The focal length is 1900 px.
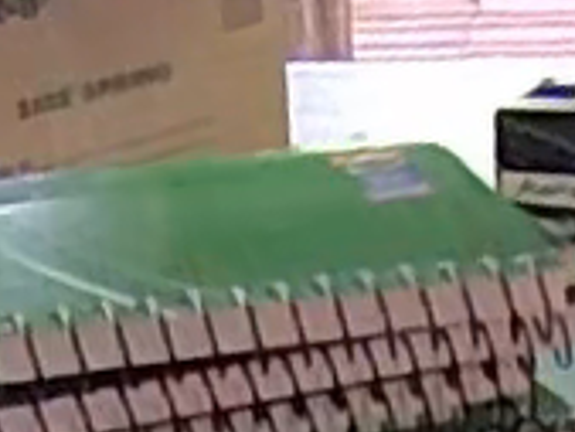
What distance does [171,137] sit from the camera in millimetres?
1077

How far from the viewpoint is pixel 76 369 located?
0.262 meters

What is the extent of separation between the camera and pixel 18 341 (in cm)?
25.9

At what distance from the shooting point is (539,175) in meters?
1.098

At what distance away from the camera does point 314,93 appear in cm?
156.1

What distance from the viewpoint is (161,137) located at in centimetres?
107.0

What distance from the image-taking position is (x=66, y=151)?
1026mm

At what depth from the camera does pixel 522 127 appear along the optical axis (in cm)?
110.8
